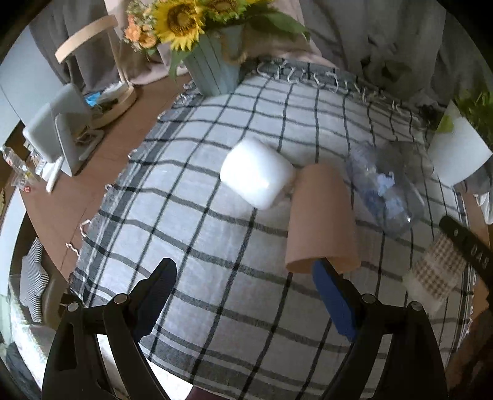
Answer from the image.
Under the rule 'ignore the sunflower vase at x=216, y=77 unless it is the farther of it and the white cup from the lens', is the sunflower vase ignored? no
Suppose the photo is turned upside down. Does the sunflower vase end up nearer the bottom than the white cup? yes
